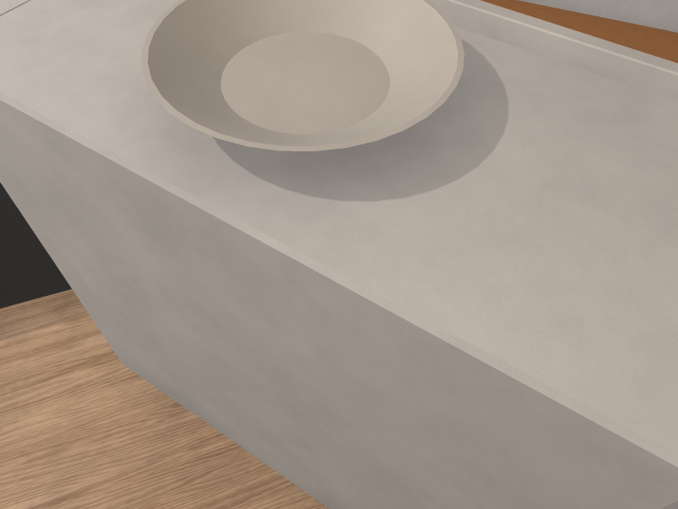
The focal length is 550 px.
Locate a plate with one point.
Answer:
(302,68)

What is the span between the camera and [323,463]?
0.411 metres

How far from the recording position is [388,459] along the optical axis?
0.321 meters

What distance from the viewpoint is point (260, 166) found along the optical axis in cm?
24.9

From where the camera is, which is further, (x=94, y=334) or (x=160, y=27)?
(x=94, y=334)

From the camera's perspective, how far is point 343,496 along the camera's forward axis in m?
0.448

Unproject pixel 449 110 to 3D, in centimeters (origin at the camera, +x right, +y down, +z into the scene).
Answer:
(5.5, -7.2, 27.5)

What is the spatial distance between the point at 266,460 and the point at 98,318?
0.672 feet

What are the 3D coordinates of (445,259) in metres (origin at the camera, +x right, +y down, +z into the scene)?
(0.042, 0.002, 0.219)

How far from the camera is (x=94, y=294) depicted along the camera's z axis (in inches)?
17.60

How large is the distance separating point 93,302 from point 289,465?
0.220m

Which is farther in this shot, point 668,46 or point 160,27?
point 668,46

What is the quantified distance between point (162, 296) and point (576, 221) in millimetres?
244

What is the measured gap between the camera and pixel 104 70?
0.290 meters

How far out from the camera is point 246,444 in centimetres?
52.2

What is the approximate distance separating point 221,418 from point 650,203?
399 mm

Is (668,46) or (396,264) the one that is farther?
(668,46)

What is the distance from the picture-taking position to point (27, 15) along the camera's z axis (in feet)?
1.055
